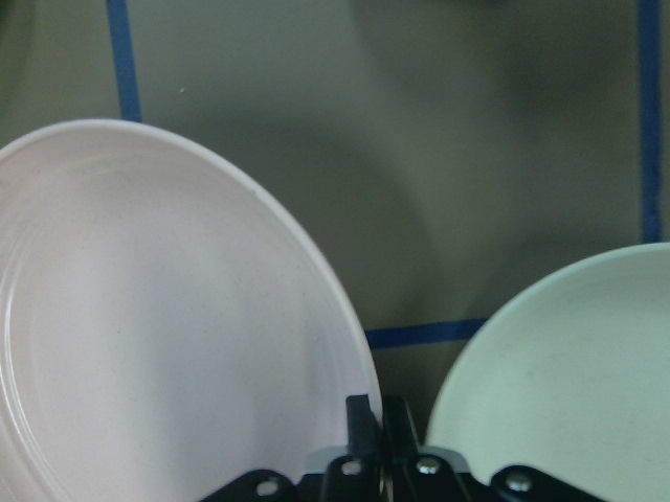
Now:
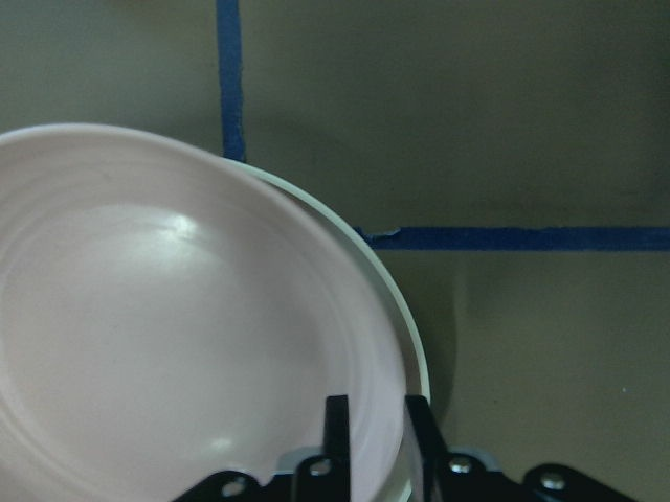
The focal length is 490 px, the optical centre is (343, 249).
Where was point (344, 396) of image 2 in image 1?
on the gripper
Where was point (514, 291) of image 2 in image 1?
out of view
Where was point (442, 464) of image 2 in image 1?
on the gripper
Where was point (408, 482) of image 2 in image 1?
out of view
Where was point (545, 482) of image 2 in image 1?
on the gripper
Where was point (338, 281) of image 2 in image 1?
out of view
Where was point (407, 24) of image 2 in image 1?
out of view
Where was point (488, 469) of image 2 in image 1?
on the gripper
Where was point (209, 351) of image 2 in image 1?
out of view
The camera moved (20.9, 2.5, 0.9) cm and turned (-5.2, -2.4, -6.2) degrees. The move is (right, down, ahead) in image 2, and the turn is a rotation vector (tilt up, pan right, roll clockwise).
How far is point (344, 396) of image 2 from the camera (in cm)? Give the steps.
In image 1: it moves with the camera, so can't triangulate
Estimated depth: about 14.1 cm
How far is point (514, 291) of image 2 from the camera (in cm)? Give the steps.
In image 1: out of view, so can't triangulate
Estimated depth: about 20.5 cm
